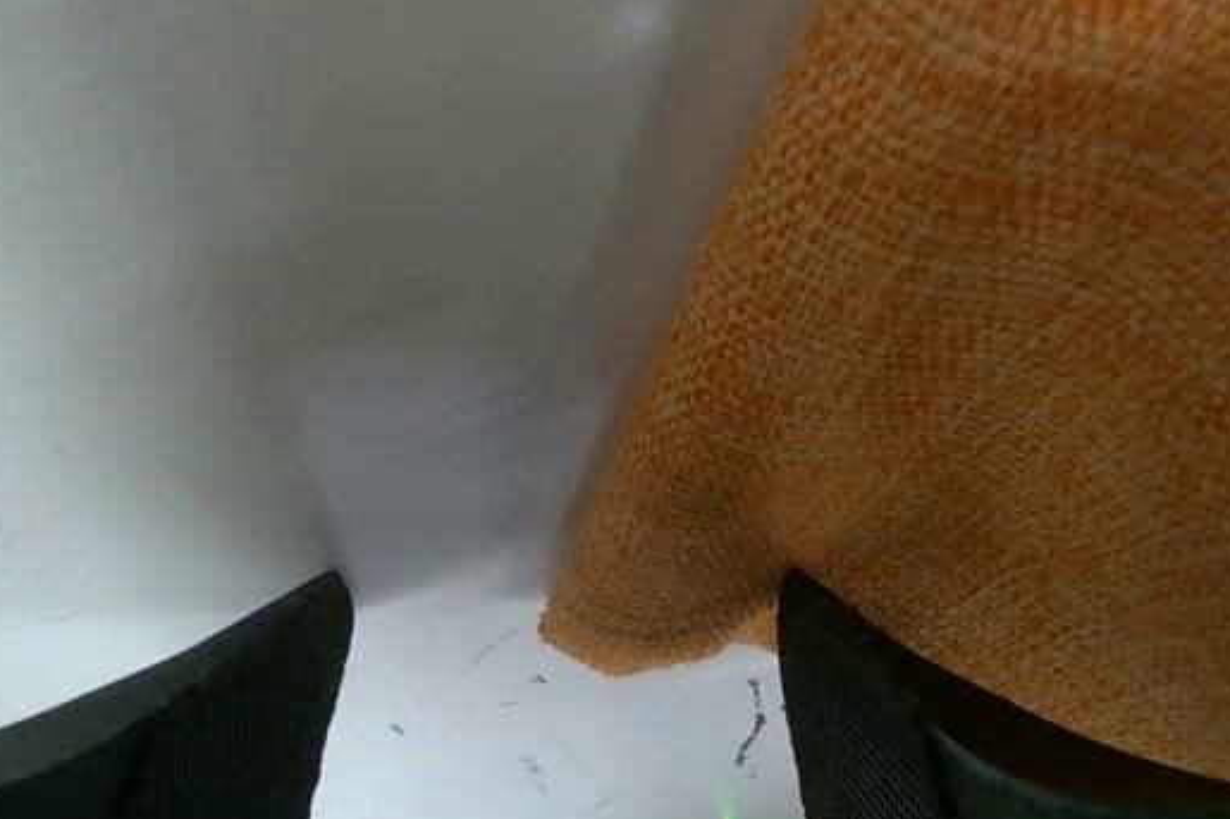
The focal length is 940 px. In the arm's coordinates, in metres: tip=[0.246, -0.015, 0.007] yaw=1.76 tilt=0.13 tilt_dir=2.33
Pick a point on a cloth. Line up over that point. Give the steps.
Cloth: pixel (1006, 371)
Spot straight below the gripper: (556, 586)
Gap right in the image ~ 0.050 m
Gap up in the image ~ 0.055 m
Image right, in the arm's axes = (cos(yaw), sin(yaw)) = (cos(1.76), sin(1.76)) = (-0.188, 0.982)
Image up, in the arm's axes = (-sin(yaw), cos(yaw)) = (-0.982, -0.188)
Move = gap right * image right + gap up * image up = 0.050 * (-0.188, 0.982) + 0.055 * (-0.982, -0.188) = (-0.063, 0.039) m
New position = tip + move = (0.246, -0.015) + (-0.063, 0.039) = (0.183, 0.024) m
Distance to move = sqrt((-0.063)**2 + 0.039**2) = 0.074 m
Lined up to begin with (within 0.02 m)? 0.074 >= 0.02, so no
